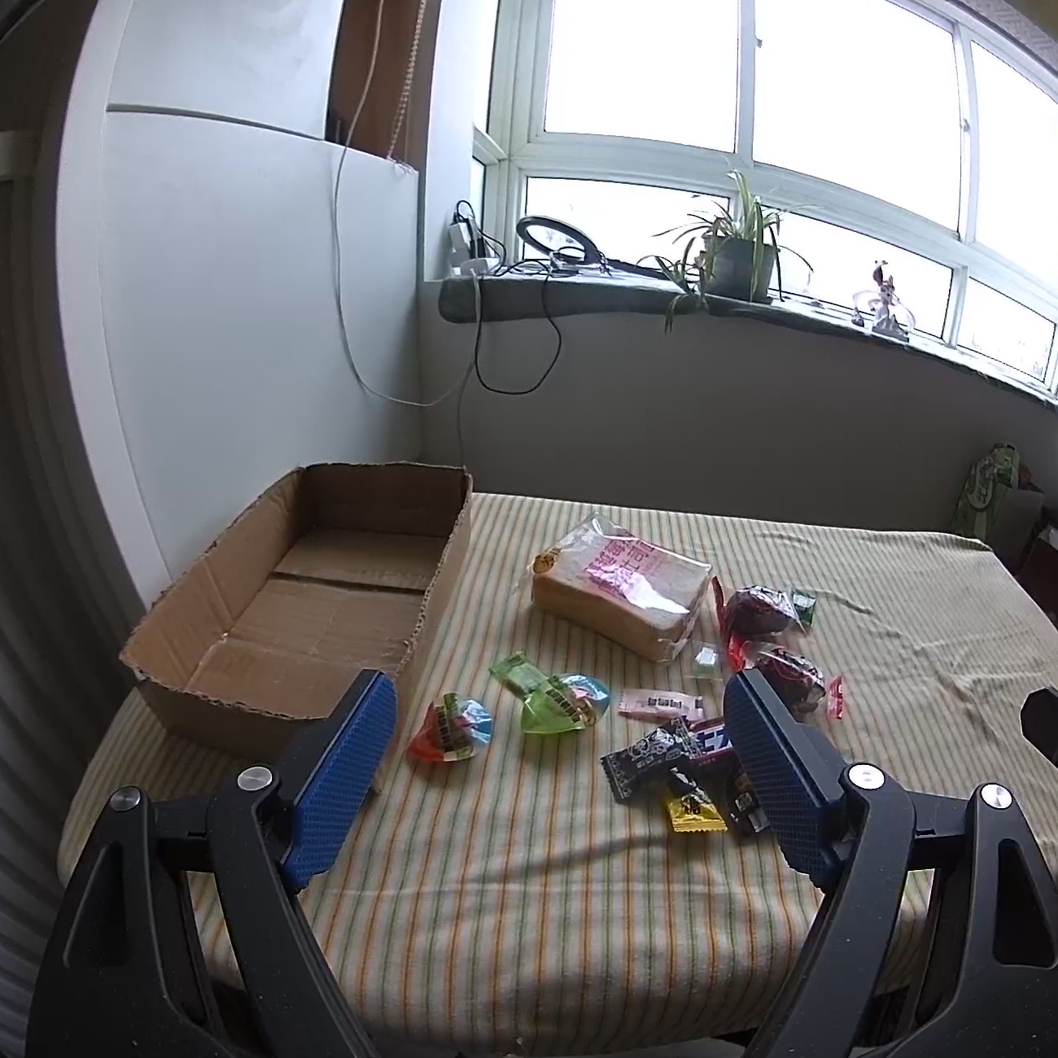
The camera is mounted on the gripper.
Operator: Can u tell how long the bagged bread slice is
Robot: 11.1 centimetres.
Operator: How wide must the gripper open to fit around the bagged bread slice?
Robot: 7.3 centimetres.
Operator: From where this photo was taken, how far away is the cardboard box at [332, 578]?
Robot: 36.4 centimetres.
